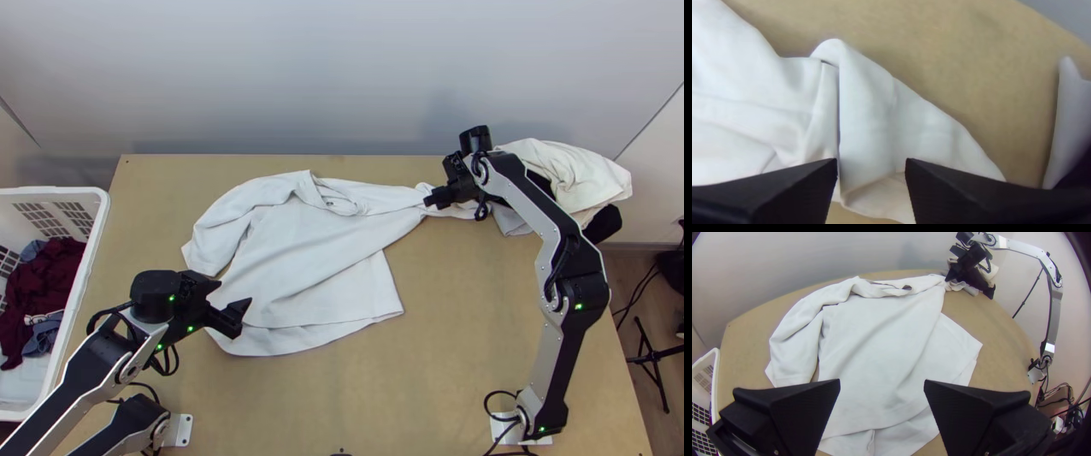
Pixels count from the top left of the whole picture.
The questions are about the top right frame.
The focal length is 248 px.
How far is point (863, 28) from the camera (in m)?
0.18
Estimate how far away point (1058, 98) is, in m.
0.16
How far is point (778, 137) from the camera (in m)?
0.13
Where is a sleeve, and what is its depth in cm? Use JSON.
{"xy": [873, 115], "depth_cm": 12.7}
